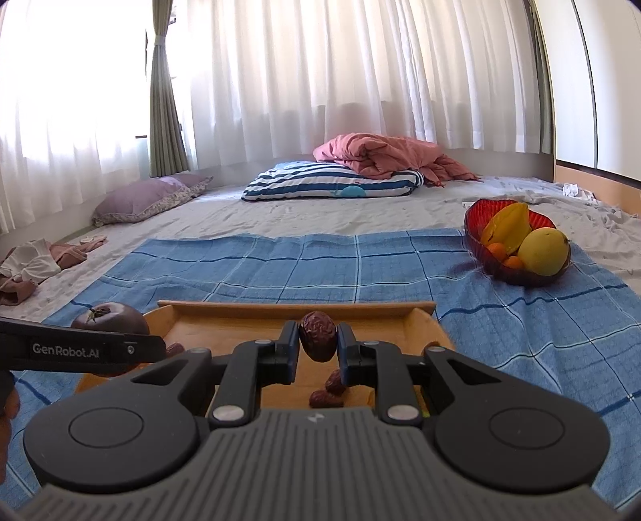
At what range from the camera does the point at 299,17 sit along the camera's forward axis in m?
1.316

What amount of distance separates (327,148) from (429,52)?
884mm

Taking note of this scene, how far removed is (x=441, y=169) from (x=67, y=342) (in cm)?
150.3

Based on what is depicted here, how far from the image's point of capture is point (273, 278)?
49.2cm

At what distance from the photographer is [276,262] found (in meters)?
0.552

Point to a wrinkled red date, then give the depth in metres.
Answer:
(317, 337), 0.134 metres

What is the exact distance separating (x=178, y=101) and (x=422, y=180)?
59.26 inches

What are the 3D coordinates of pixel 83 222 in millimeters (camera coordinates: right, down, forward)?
(-1145, -162, 1132)

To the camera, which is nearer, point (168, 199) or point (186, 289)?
point (186, 289)

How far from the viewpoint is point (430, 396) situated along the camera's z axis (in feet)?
0.249

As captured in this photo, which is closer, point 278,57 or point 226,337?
point 226,337

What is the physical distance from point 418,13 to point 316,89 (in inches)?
31.17

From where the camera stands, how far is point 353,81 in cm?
145.0

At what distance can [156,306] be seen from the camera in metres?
0.431

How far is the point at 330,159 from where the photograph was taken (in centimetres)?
128.2

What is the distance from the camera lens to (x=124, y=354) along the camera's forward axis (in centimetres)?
13.3

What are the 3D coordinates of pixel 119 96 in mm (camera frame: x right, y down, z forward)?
(-1138, -916, 1259)

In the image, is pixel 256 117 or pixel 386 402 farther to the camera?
pixel 256 117
